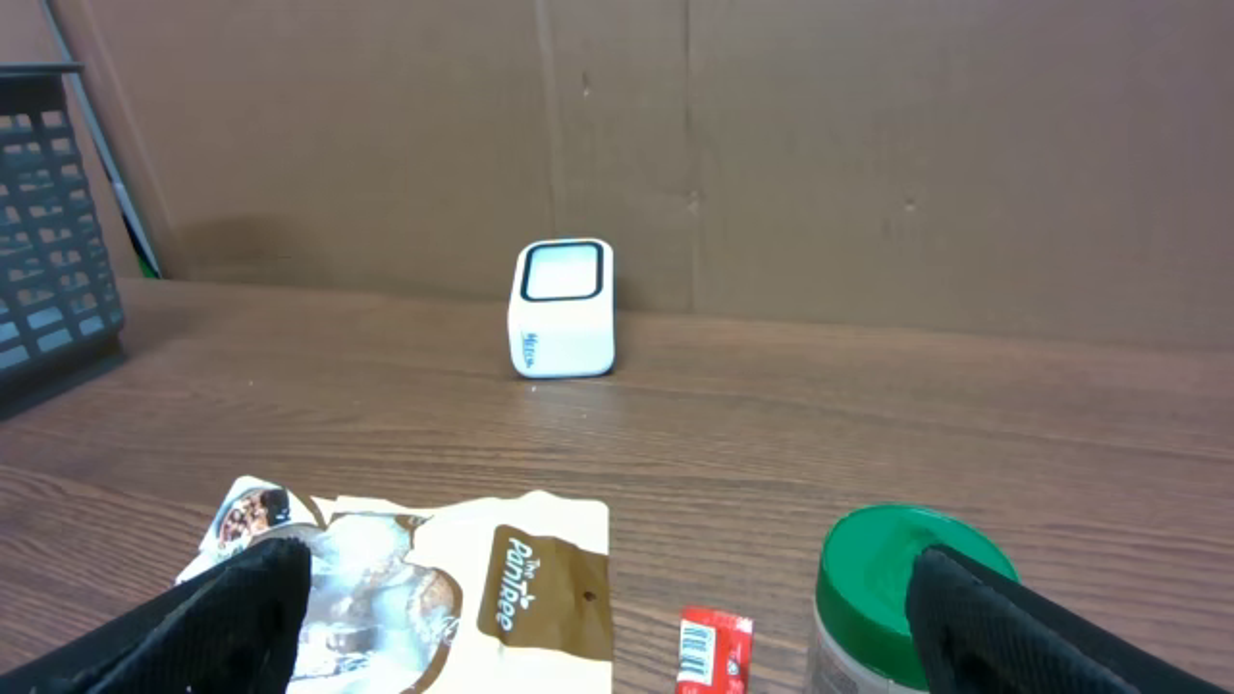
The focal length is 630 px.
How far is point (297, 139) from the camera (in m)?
0.75
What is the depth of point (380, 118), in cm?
69.5
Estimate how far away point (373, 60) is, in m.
0.67
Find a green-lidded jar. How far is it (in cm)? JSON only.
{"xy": [876, 629], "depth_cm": 18.9}
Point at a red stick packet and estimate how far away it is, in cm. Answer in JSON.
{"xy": [718, 633], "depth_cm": 29.1}
